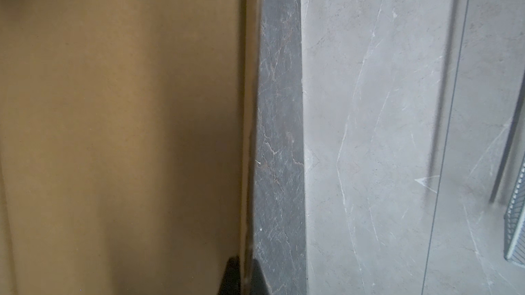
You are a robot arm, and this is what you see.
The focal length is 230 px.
Measured against the claw, the cardboard at pixel x=87, y=46 lies left.
As shown by the wrist cam, the gripper reaches the cardboard at pixel x=87, y=46 in aim by moving up.
The forward offset of the cardboard at pixel x=87, y=46 from the gripper's fingertips along the gripper's pointing direction is 3.9 centimetres.
